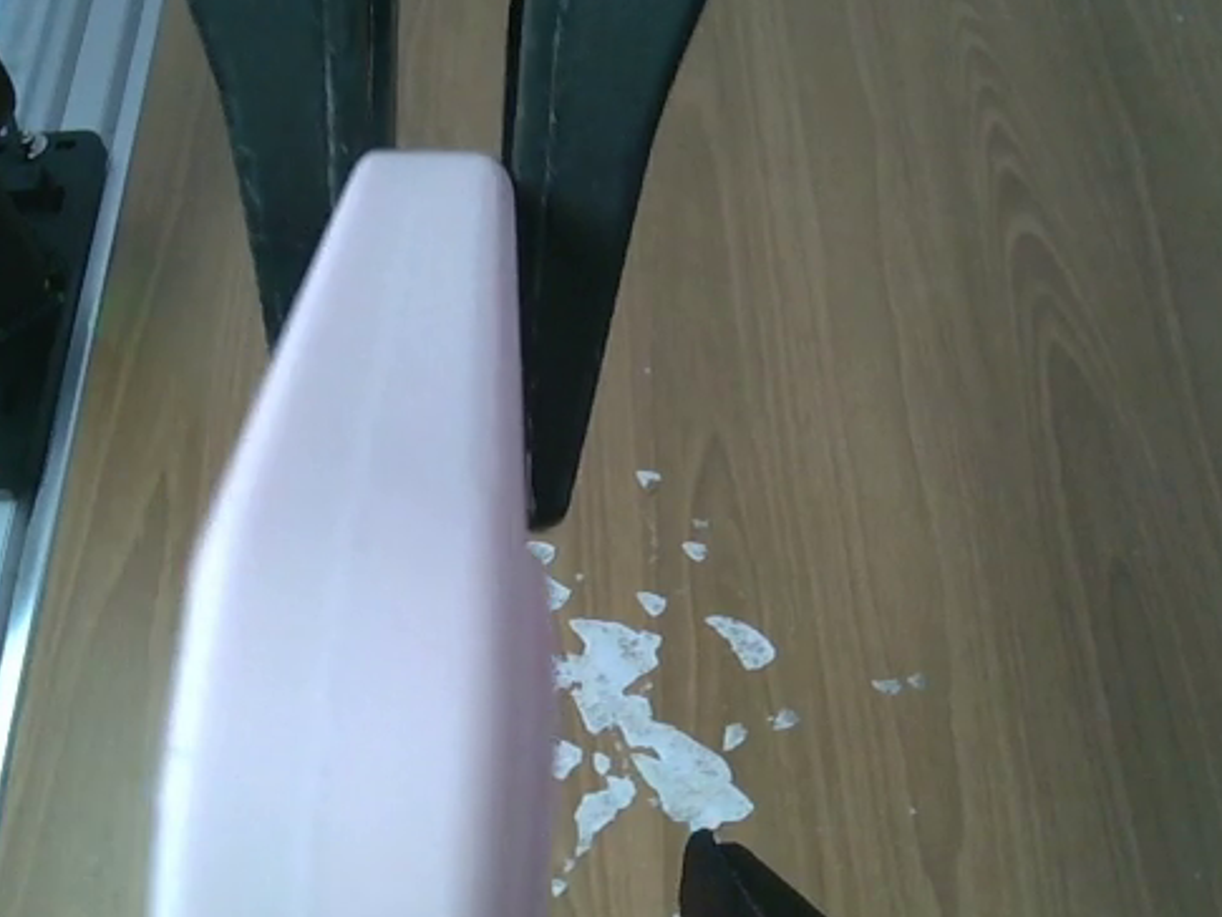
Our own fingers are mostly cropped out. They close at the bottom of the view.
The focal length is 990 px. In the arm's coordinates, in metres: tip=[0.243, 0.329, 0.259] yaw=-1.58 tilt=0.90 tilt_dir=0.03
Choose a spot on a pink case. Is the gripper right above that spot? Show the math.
Pink case: pixel (432, 759)
Where the gripper would land: (500, 901)
Offset right in the picture ≈ 0.001 m
Offset up in the picture ≈ -0.002 m
Picture right, in the arm's axes = (cos(yaw), sin(yaw)) = (cos(-1.58), sin(-1.58)) = (-0.009, -1.000)
Picture up, in the arm's axes = (-sin(yaw), cos(yaw)) = (1.000, -0.009)
Move = offset right × picture right + offset up × picture up = 0.001 × (-0.009, -1.000) + (-0.002) × (1.000, -0.009) = (-0.002, -0.001) m
Target = tip + move = (0.243, 0.329) + (-0.002, -0.001) = (0.241, 0.328) m
Length of the move = √((-0.002)² + (-0.001)²) = 0.002 m
Lined up (within 0.02 m)? 0.002 < 0.02, so yes
